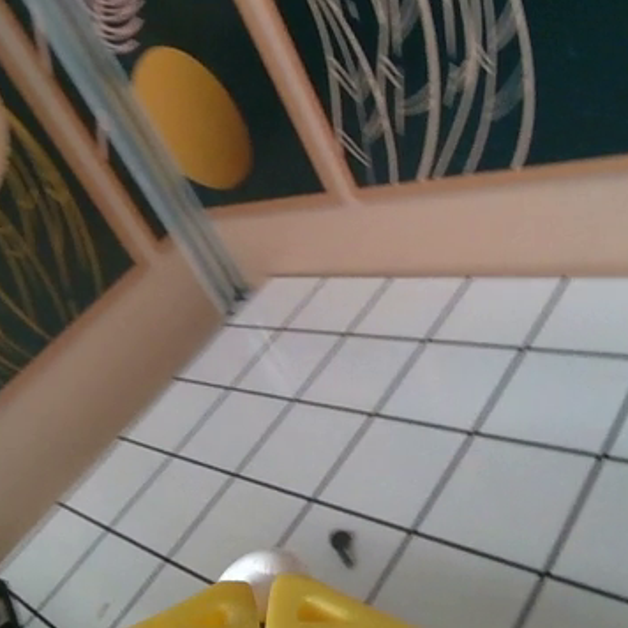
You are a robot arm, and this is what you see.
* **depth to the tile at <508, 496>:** 0.491m
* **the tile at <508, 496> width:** 0.087m
